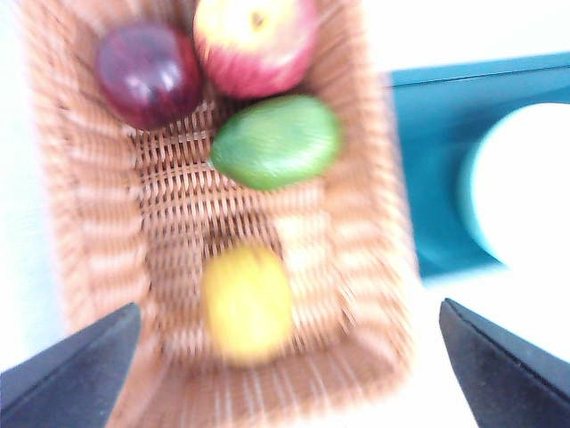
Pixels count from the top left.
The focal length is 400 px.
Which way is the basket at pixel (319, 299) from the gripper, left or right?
Right.

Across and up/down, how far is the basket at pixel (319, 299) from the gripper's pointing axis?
1.9 cm right / 9.0 cm down.

